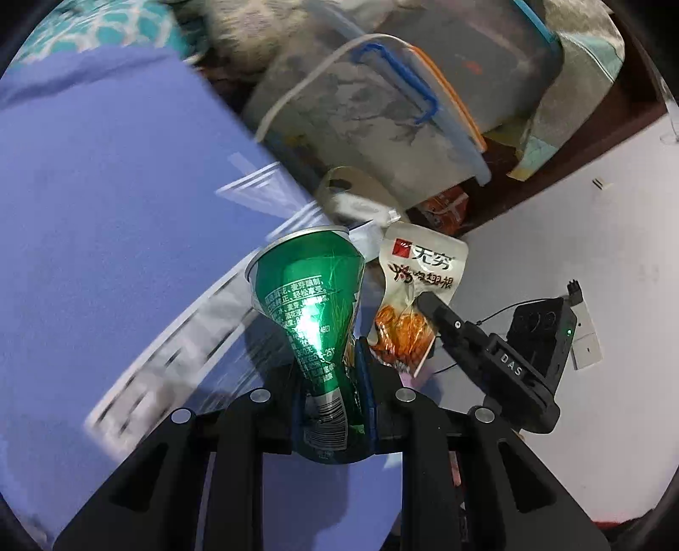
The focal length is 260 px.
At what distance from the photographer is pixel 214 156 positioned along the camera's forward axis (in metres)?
0.206

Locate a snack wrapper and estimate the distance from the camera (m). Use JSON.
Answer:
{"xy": [418, 292], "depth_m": 0.217}

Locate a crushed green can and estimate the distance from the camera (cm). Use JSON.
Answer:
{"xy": [311, 296], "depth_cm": 9.5}

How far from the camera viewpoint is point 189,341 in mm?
133

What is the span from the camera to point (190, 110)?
0.673ft

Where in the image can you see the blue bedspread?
(105,212)

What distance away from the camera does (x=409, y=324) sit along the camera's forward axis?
216 millimetres

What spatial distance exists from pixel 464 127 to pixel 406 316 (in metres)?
0.346

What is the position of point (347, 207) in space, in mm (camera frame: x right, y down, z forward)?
(19, -97, 316)

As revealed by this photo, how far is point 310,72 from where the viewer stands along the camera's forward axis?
12.78 inches

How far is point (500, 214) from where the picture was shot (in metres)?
1.043

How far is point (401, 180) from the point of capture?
436 millimetres

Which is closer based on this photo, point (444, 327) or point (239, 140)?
point (444, 327)

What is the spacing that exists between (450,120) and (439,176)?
4.54 inches

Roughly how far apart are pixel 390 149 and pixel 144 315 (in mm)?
423

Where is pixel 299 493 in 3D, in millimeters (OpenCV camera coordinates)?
(-22, 137, 130)

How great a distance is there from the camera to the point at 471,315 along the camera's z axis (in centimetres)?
87.8

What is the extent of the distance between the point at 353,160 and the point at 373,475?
0.460 m

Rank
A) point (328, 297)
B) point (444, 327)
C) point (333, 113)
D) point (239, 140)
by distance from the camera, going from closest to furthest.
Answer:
1. point (328, 297)
2. point (444, 327)
3. point (239, 140)
4. point (333, 113)

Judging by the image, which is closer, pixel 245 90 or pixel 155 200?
pixel 155 200
